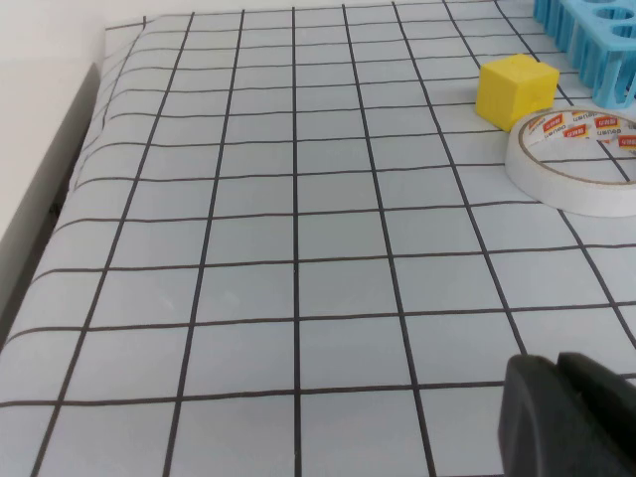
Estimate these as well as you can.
- Give an estimate of the distance between point [456, 408] and point [158, 440].
A) 6 cm
B) 3 cm
C) 12 cm
D) 23 cm
- C) 12 cm
- From this vantage point, how far off is point [259, 160]?
A) 77 cm
B) 40 cm
- B) 40 cm
- Which of point [129, 422] or point [520, 50] is the shorter distance from the camera?
A) point [129, 422]
B) point [520, 50]
- A) point [129, 422]
- So how far away from us is point [363, 343] in this picture?
A) 46 cm
B) 27 cm
- B) 27 cm
- How far is point [129, 422] away from point [363, 343]?
A) 5 cm
B) 2 cm
C) 22 cm
D) 10 cm
- D) 10 cm
- How far is point [170, 418] from where the picture was taken?
A) 14 cm
B) 79 cm
C) 24 cm
D) 44 cm
- C) 24 cm
- Can you estimate how far point [520, 50] is from point [259, 160]?
A) 27 cm
B) 43 cm
C) 16 cm
- A) 27 cm
- Depth of point [158, 440] from the viewer?
A) 24 cm
B) 14 cm
- A) 24 cm
